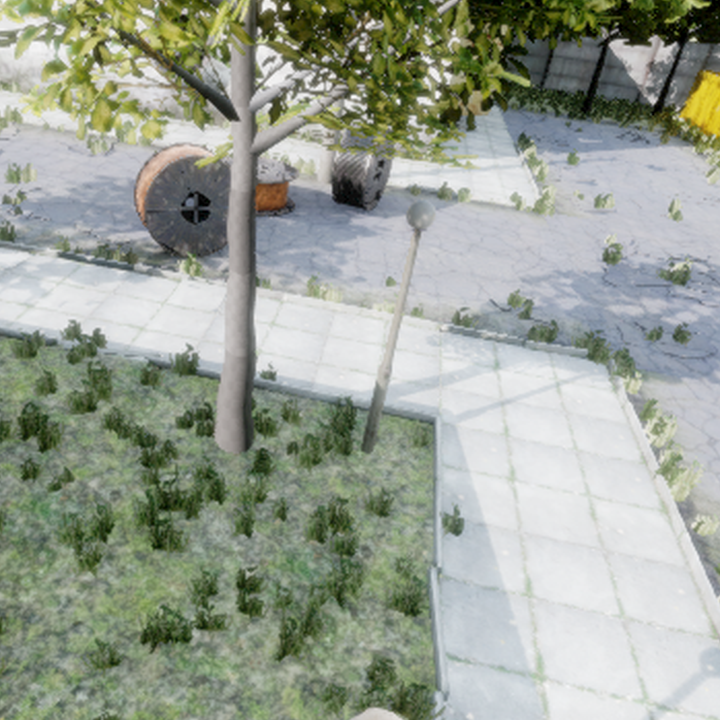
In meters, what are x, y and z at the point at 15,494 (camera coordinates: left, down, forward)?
(3.99, 1.55, 7.18)

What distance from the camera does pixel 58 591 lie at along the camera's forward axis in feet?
20.4

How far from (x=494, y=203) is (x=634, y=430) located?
11.2 metres

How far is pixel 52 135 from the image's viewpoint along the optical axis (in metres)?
19.6

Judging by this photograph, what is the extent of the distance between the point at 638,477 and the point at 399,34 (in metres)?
6.93

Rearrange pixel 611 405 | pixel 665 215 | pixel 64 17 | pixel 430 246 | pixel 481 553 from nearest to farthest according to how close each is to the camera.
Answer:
pixel 64 17 → pixel 481 553 → pixel 611 405 → pixel 430 246 → pixel 665 215

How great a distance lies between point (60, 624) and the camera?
5.92 meters

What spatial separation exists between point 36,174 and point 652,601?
15.9m

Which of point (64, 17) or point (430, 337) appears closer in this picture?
point (64, 17)

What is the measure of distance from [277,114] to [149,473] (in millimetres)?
4522

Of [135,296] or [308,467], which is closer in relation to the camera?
[308,467]

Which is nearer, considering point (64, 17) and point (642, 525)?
point (64, 17)

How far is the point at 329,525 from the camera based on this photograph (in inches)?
303

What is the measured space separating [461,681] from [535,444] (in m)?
4.36

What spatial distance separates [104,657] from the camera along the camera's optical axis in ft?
18.2

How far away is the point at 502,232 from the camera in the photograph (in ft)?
59.5

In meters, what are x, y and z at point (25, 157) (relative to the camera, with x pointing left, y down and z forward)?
(9.17, -5.50, 17.40)

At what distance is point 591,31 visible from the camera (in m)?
35.6

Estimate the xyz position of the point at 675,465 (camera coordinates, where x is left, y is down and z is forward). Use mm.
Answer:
(-4268, 1472, 9524)

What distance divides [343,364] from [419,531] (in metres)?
3.74

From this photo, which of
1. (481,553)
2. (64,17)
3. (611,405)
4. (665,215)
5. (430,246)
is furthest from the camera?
(665,215)

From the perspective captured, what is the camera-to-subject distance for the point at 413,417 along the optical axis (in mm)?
9867

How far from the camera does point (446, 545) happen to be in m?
7.80
